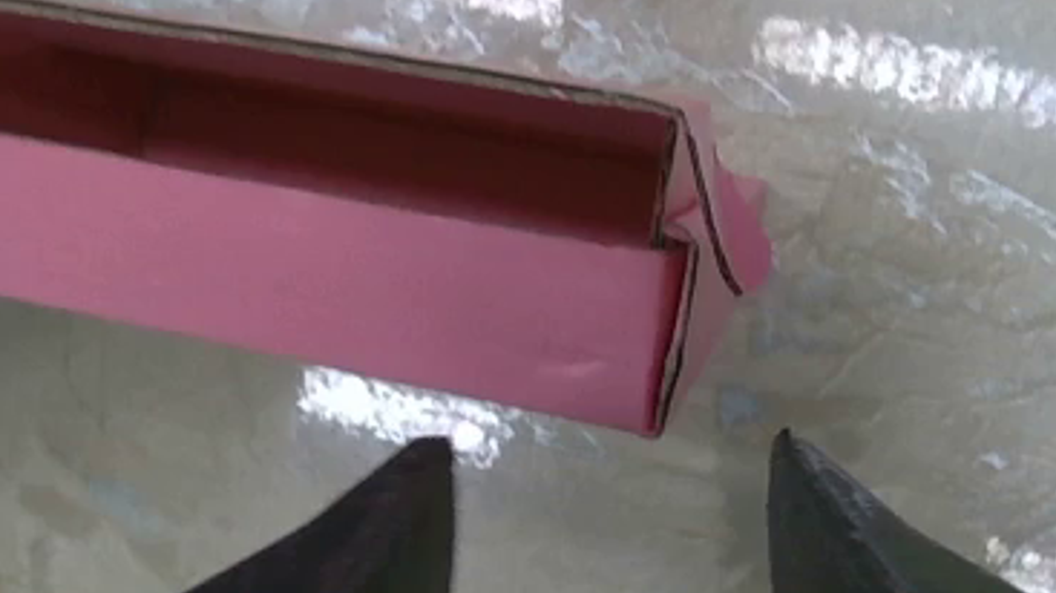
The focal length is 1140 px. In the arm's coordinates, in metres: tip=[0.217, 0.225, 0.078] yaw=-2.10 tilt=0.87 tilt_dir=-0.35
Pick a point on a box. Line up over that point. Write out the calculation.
Box: pixel (251, 237)
Going straight down, the gripper lands at: (685, 412)
Error right in the picture ≈ -0.041 m
Error up in the picture ≈ 0.029 m
Picture right, in the arm's axes = (cos(yaw), sin(yaw)) = (cos(-2.10), sin(-2.10)) = (-0.505, -0.863)
Picture up, in the arm's axes = (-sin(yaw), cos(yaw)) = (0.863, -0.505)
Move = error right × picture right + error up × picture up = -0.041 × (-0.505, -0.863) + 0.029 × (0.863, -0.505) = (0.046, 0.021) m
Target = tip + move = (0.217, 0.225) + (0.046, 0.021) = (0.263, 0.246) m
Distance to move = √(0.046² + 0.021²) = 0.051 m
Lined up before the move (within 0.02 m)? 0.051 ≥ 0.02, so no
